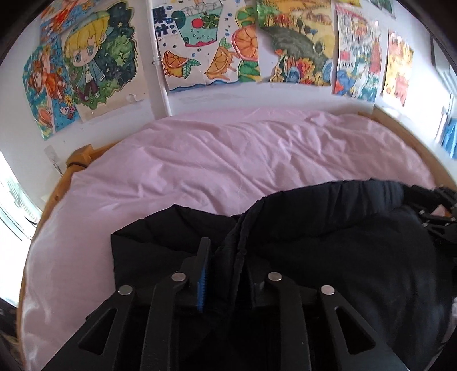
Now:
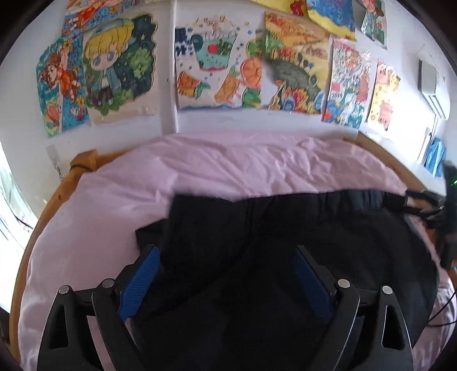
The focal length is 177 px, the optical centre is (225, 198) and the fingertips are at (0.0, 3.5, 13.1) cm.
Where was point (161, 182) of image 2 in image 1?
[143, 175]
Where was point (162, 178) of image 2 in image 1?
[145, 171]
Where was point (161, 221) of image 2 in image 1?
[136, 224]
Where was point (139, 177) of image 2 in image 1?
[122, 172]
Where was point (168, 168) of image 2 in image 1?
[153, 158]
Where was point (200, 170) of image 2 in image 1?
[188, 157]
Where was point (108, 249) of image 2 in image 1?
[86, 255]
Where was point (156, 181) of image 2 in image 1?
[138, 175]
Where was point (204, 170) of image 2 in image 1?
[193, 157]
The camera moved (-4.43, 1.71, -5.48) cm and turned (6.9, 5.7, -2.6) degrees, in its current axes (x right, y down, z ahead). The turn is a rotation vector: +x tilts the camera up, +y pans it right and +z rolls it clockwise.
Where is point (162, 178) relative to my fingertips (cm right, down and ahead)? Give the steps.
In image 1: (145, 171)
Lens distortion: too large to triangulate
Depth ≈ 33.2 cm
Right of the camera ≈ -12.5 cm
Down from the camera ≈ -3.9 cm
Offset = (right, down, depth) − fingertips = (-12.5, -3.9, 33.2) − (0.0, 3.5, 13.1) = (-12.5, -7.4, 20.1) cm
Between the fingers? no
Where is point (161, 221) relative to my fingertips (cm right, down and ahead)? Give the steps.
In image 1: (136, 224)
Lens distortion: too large to triangulate
Depth ≈ 24.2 cm
Right of the camera ≈ -9.3 cm
Down from the camera ≈ 3.3 cm
Offset = (right, down, depth) − fingertips = (-9.3, 3.3, 24.2) − (0.0, 3.5, 13.1) = (-9.3, -0.2, 11.1) cm
Between the fingers? no
